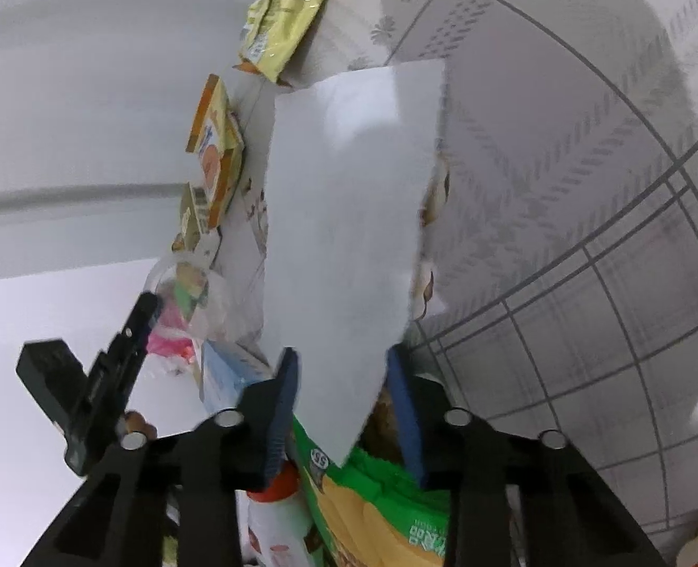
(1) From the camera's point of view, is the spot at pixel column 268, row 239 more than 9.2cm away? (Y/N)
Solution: Y
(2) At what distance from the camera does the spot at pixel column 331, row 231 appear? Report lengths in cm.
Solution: 12.9cm
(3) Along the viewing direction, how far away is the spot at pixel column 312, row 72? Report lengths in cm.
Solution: 12.5cm
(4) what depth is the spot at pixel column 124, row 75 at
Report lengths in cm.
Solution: 57.5cm
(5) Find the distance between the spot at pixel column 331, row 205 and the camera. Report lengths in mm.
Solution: 126mm
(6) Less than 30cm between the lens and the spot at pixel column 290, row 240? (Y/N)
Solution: Y
